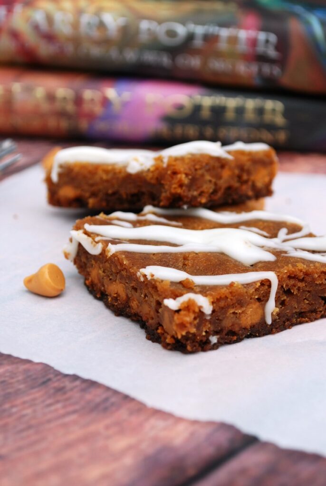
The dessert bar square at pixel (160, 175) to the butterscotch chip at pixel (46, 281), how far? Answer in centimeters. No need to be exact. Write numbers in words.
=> five centimetres
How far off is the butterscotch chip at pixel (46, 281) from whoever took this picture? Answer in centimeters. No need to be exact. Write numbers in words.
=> twenty-four centimetres
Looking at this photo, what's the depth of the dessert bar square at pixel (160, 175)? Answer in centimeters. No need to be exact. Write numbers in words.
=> twenty-six centimetres
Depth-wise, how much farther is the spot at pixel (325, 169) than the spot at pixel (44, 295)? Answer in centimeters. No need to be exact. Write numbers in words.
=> eleven centimetres
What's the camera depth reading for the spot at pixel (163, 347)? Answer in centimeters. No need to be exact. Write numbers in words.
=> twenty-two centimetres
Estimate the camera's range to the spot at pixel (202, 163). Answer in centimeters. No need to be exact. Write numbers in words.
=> twenty-six centimetres
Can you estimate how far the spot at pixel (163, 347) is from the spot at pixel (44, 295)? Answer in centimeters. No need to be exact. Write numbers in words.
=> four centimetres
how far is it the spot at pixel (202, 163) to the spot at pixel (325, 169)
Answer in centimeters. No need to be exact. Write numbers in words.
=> ten centimetres
